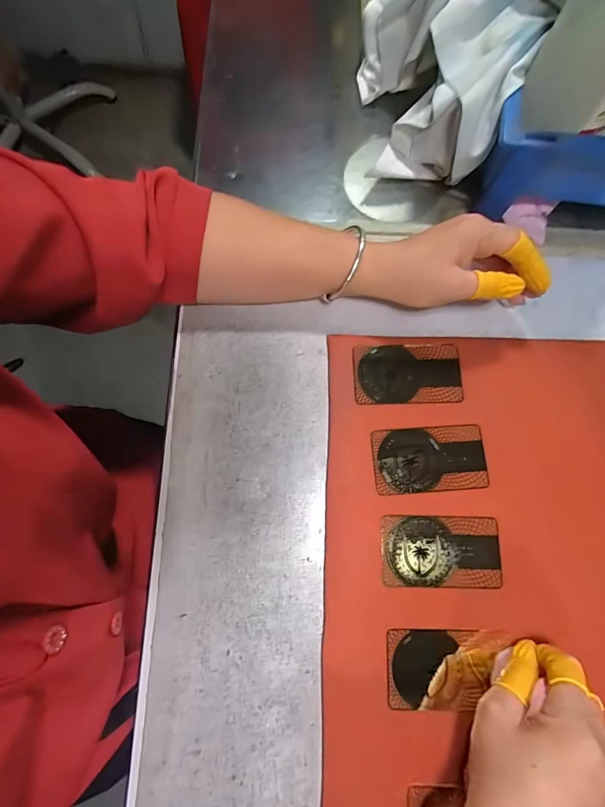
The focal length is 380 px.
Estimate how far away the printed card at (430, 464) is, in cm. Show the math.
Edges: (373, 464), (485, 455)
True size ≈ 8.5 cm
Size in pixels = sqrt((485 - 373)^2 + (464 - 455)^2) = 112 px
Distance from the camera = focal length * true size / size in pixels = 380 * 8.5 / 112 = 28.8 cm
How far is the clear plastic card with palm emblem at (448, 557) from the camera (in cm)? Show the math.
Edges: (381, 551), (500, 553)
True size ≈ 8.6 cm
Size in pixels = sqrt((500 - 381)^2 + (553 - 551)^2) = 119 px
Distance from the camera = focal length * true size / size in pixels = 380 * 8.6 / 119 = 27.5 cm
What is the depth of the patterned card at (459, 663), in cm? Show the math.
Edges: (386, 641), (511, 644)
True size ≈ 8.5 cm
Size in pixels = sqrt((511 - 386)^2 + (644 - 641)^2) = 125 px
Distance from the camera = focal length * true size / size in pixels = 380 * 8.5 / 125 = 25.8 cm
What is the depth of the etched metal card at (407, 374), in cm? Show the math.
Edges: (354, 375), (461, 372)
True size ≈ 8.5 cm
Size in pixels = sqrt((461 - 354)^2 + (375 - 372)^2) = 107 px
Distance from the camera = focal length * true size / size in pixels = 380 * 8.5 / 107 = 30.2 cm
